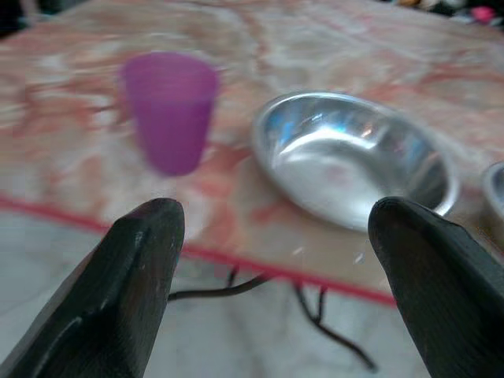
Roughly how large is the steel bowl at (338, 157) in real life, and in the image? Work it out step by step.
Physical span: about 16.7 cm
Edges: (253, 131), (457, 195)
Apparent span = sqrt((457 - 253)^2 + (195 - 131)^2) = 214 px
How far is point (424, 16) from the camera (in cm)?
83.4
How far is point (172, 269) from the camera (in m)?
0.093
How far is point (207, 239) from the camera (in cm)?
22.9
